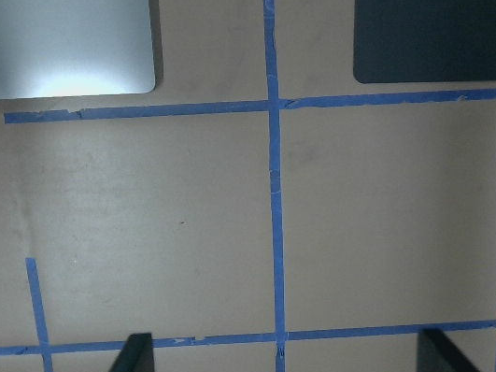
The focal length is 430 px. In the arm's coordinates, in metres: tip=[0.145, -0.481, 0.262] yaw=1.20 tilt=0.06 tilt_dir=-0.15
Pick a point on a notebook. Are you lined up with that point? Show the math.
Notebook: pixel (44, 35)
Spot straight below the gripper: (260, 202)
Offset right in the image ~ -0.191 m
Offset up in the image ~ 0.157 m
Image right, in the arm's axes = (cos(yaw), sin(yaw)) = (cos(1.20), sin(1.20)) = (0.362, 0.932)
Image up, in the arm's axes = (-sin(yaw), cos(yaw)) = (-0.932, 0.362)
Move = offset right * image right + offset up * image up = -0.191 * (0.362, 0.932) + 0.157 * (-0.932, 0.362) = (-0.215, -0.121) m
New position = tip + move = (0.145, -0.481) + (-0.215, -0.121) = (-0.070, -0.602) m
Distance to move = sqrt((-0.215)**2 + (-0.121)**2) = 0.247 m
Lined up (within 0.02 m)? 0.247 >= 0.02, so no
